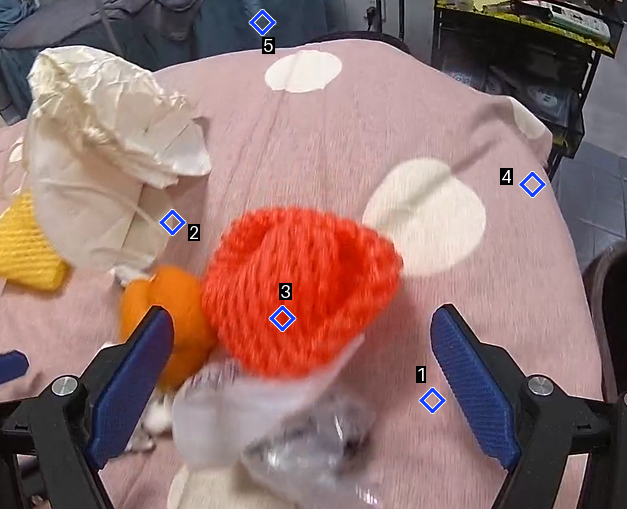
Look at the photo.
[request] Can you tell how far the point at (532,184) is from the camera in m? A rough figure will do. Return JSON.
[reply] {"value_m": 0.21}
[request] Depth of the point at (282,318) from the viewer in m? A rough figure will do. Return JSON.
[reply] {"value_m": 0.13}
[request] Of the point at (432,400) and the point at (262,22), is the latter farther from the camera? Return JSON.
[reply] {"value": true}
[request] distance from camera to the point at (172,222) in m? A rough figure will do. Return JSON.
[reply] {"value_m": 0.23}
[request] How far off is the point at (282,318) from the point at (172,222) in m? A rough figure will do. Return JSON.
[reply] {"value_m": 0.14}
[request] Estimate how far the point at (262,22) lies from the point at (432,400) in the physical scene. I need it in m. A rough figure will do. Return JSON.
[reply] {"value_m": 0.87}
